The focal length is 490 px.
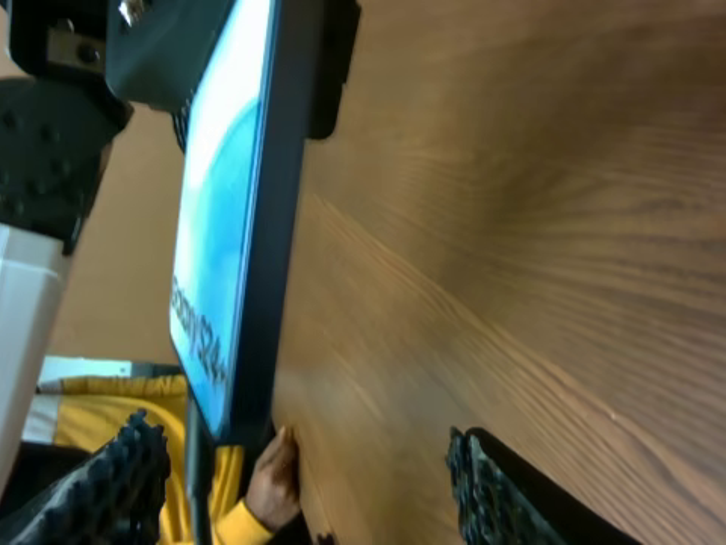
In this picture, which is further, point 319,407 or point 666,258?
point 319,407

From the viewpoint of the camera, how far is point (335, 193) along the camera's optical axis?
734mm

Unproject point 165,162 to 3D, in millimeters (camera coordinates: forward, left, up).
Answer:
(771, 322, 179)

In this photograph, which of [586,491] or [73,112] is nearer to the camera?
[73,112]

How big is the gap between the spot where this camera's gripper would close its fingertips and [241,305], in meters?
0.038

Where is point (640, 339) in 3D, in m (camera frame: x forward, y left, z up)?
(0.280, -0.150, -0.037)

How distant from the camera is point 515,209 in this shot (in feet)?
1.247

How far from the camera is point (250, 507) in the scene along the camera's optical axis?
749 mm

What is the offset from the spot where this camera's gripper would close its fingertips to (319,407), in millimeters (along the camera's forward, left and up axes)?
(598, 54, -157)

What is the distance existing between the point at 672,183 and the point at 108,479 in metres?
0.298

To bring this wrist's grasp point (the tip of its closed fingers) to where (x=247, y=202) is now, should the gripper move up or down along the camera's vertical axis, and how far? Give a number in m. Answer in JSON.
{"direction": "up", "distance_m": 0.045}

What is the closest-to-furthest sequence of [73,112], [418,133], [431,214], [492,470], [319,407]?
[492,470]
[73,112]
[431,214]
[418,133]
[319,407]

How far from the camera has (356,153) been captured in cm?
67.7

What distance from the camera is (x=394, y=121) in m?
0.580

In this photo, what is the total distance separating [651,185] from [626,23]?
106mm

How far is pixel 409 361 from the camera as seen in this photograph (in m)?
0.495

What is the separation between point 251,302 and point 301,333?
2.442 feet

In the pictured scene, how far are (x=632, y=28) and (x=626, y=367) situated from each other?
0.657 feet

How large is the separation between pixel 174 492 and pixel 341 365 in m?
0.418

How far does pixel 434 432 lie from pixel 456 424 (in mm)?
33

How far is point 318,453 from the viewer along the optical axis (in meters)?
0.680

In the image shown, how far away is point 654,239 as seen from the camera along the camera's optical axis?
0.279m

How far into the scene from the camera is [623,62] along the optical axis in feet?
1.015

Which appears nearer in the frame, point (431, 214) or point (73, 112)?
point (73, 112)

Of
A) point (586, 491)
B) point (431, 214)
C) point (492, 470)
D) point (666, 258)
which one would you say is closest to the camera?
point (492, 470)

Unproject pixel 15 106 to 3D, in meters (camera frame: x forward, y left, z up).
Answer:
(0.210, 0.159, 0.076)

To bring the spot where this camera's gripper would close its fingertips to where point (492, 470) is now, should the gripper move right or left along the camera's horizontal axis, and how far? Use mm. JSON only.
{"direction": "right", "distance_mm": 29}
